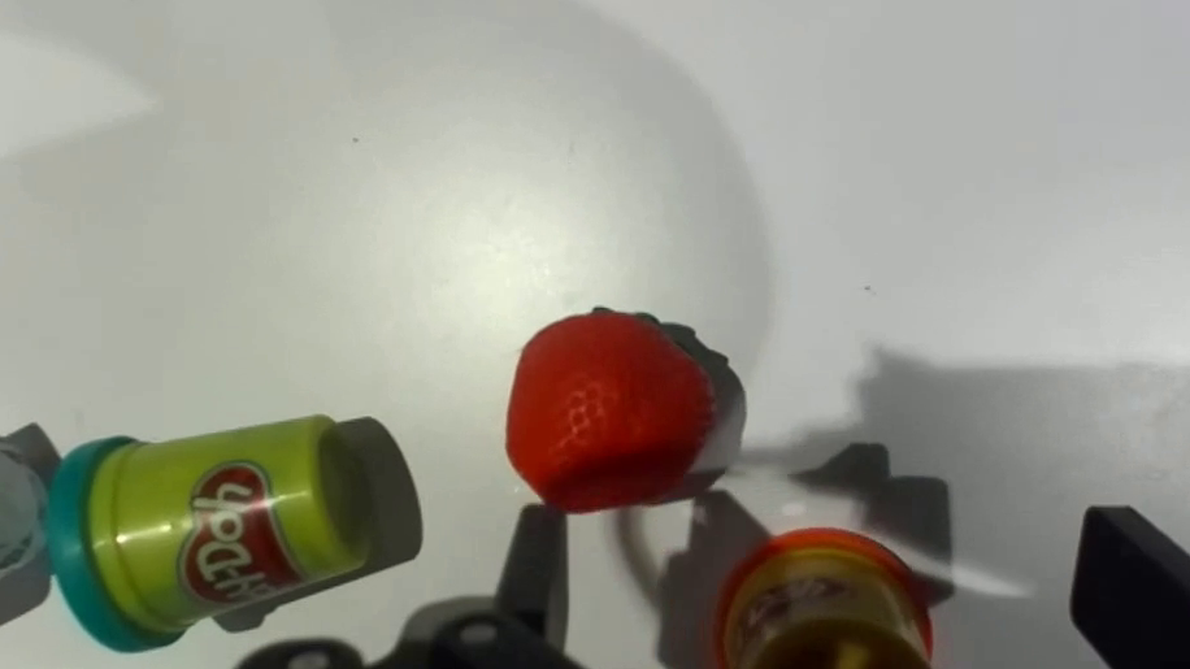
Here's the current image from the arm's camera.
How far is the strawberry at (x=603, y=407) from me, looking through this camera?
19.2 centimetres.
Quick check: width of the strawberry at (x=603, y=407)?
4.4 centimetres.
